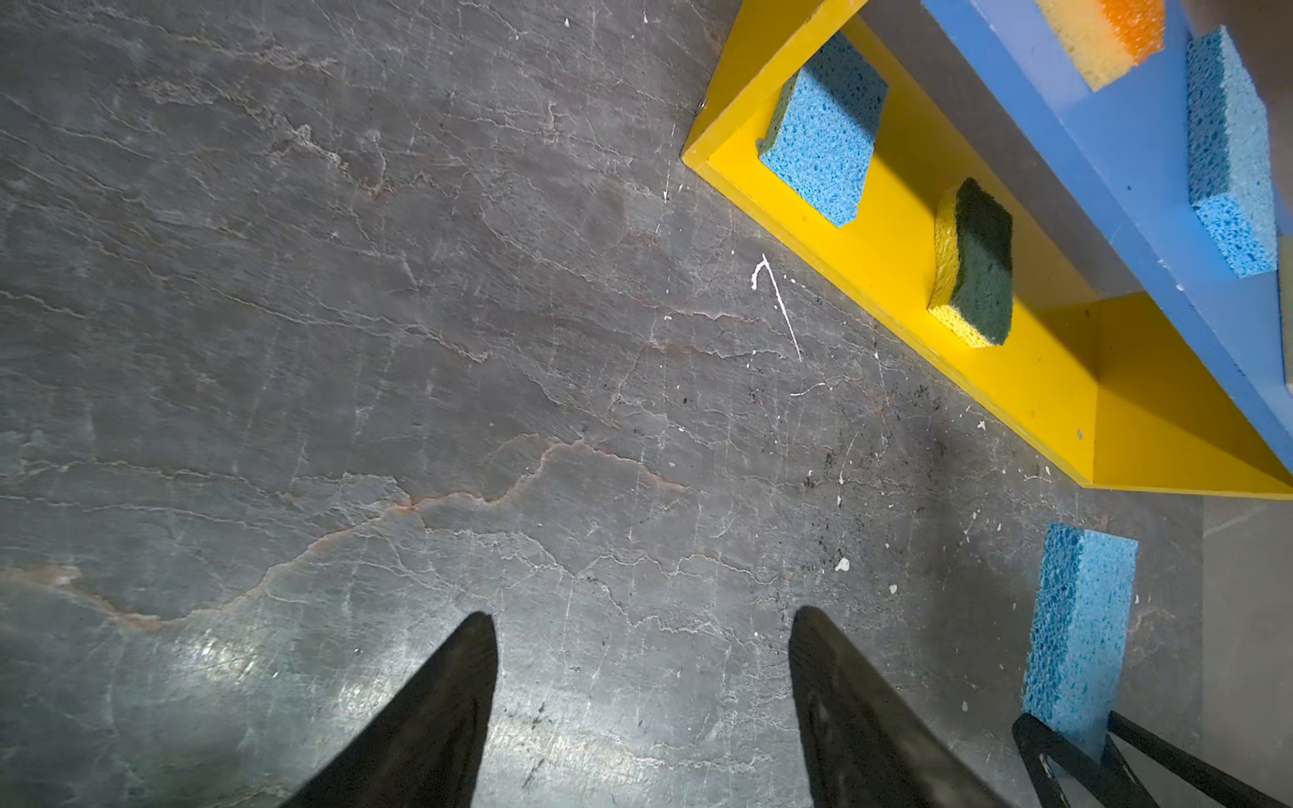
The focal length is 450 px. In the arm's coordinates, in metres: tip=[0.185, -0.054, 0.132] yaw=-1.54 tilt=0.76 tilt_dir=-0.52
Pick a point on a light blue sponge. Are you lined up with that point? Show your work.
Light blue sponge: pixel (1088, 562)
Spot straight below the gripper: (517, 548)
Gap right in the picture ≈ 0.269 m
Gap up in the picture ≈ -0.014 m
Picture right, in the arm's axes = (cos(yaw), sin(yaw)) = (cos(-1.54), sin(-1.54)) = (0.031, -1.000)
Picture up, in the arm's axes = (-sin(yaw), cos(yaw)) = (1.000, 0.031)
Move = gap right × picture right + gap up × picture up = 0.269 × (0.031, -1.000) + (-0.014) × (1.000, 0.031) = (-0.006, -0.269) m
Goal = tip + move = (0.185, -0.054) + (-0.006, -0.269) = (0.179, -0.323) m
Length of the move = √((-0.006)² + (-0.269)²) = 0.269 m
Lined up (within 0.02 m)? 0.269 ≥ 0.02, so no
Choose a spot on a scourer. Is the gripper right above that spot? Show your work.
Scourer: pixel (972, 304)
Spot straight below the gripper: (517, 548)
Gap right in the picture ≈ 0.322 m
Gap up in the picture ≈ 0.143 m
Picture right, in the arm's axes = (cos(yaw), sin(yaw)) = (cos(-1.54), sin(-1.54)) = (0.031, -1.000)
Picture up, in the arm's axes = (-sin(yaw), cos(yaw)) = (1.000, 0.031)
Move = gap right × picture right + gap up × picture up = 0.322 × (0.031, -1.000) + 0.143 × (1.000, 0.031) = (0.153, -0.318) m
Goal = tip + move = (0.185, -0.054) + (0.153, -0.318) = (0.338, -0.372) m
Length of the move = √(0.153² + (-0.318)²) = 0.353 m
Lined up (within 0.02 m)? 0.353 ≥ 0.02, so no
